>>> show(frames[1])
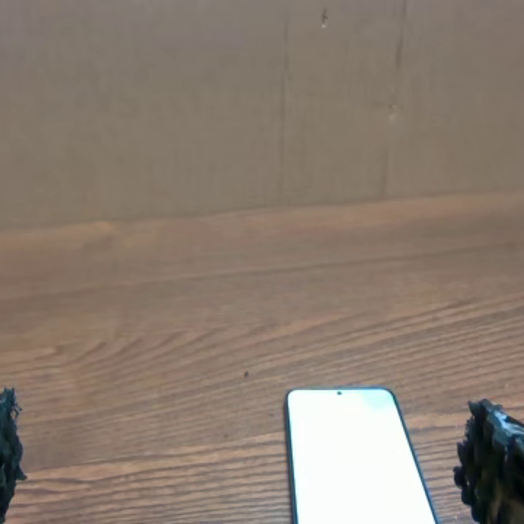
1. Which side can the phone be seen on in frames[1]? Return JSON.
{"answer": "right"}
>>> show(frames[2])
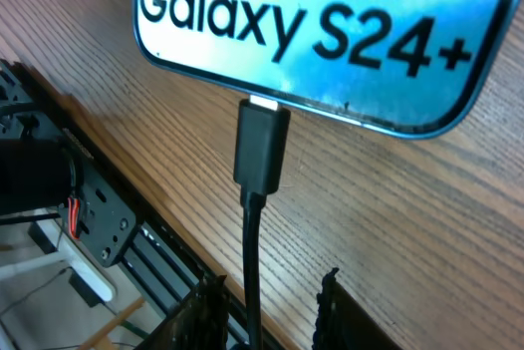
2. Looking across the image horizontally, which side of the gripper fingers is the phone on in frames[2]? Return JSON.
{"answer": "right"}
